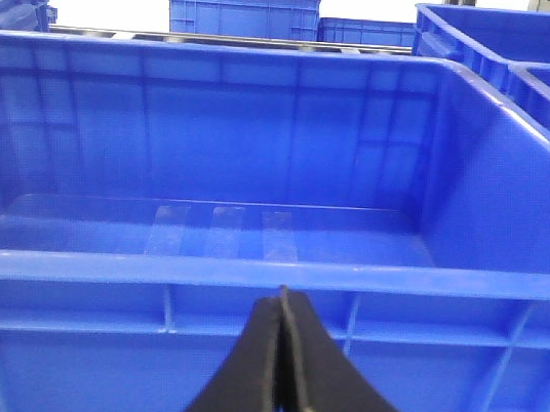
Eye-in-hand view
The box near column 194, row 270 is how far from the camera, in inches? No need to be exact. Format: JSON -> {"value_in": 7}
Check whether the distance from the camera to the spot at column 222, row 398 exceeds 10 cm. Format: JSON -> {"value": false}
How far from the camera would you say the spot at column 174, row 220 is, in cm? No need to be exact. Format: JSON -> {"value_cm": 49}
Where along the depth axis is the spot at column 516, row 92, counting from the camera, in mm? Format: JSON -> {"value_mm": 432}
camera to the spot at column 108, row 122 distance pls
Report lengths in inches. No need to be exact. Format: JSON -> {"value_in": 18}
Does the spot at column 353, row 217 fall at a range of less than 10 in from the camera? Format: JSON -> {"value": false}
